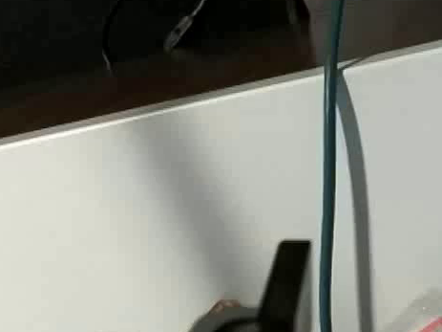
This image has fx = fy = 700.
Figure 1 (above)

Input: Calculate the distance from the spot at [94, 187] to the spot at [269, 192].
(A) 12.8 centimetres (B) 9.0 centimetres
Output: A
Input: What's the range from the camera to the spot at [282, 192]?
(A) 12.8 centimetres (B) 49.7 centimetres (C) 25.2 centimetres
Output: B
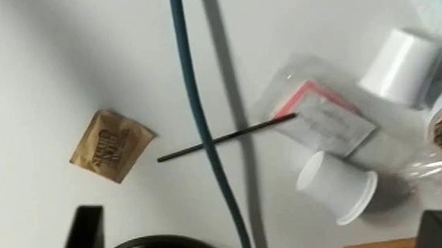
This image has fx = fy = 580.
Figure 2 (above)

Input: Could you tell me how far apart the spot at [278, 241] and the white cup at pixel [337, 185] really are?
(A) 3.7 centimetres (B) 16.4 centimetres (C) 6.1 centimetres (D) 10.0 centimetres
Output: D
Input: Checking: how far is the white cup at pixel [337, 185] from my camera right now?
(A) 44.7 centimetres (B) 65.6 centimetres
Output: A
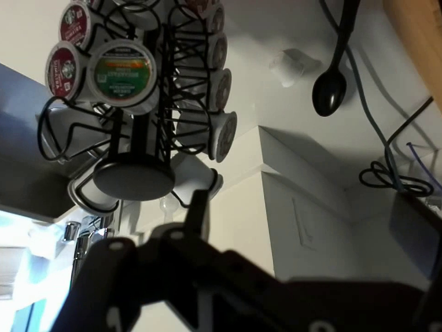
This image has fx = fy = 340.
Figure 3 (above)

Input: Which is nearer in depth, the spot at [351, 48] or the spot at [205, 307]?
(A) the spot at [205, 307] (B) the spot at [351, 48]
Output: A
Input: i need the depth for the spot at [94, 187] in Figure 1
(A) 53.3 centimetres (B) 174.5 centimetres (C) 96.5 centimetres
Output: A
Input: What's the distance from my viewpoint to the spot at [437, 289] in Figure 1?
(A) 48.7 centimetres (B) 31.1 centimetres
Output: A
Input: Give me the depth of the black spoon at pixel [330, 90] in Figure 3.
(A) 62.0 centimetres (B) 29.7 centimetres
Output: A
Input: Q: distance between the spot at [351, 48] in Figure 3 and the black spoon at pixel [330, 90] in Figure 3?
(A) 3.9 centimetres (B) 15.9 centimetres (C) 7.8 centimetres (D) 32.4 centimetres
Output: C
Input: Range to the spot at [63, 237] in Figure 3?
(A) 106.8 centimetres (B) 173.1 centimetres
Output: A
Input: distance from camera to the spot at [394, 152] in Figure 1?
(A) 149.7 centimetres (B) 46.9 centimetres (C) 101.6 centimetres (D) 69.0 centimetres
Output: B
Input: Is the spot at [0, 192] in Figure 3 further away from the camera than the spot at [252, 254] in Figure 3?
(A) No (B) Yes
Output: B
